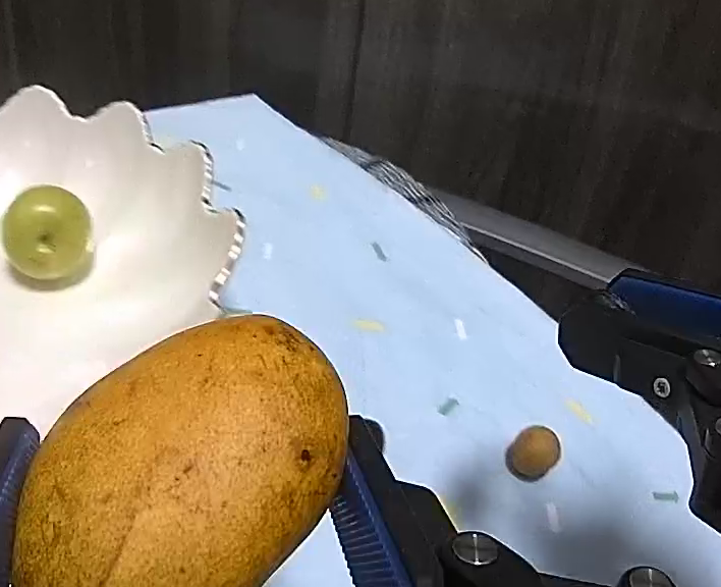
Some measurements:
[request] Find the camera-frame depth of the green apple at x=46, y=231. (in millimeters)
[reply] Roughly 270 millimeters
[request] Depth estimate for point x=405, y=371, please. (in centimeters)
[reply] Roughly 30.4 centimeters
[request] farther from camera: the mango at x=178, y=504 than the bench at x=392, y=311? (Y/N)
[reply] N
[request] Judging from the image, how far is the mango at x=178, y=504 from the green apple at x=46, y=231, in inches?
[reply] Roughly 9.1 inches
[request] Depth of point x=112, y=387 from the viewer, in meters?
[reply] Roughly 0.099 meters
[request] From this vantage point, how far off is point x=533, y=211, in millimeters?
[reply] Roughly 505 millimeters
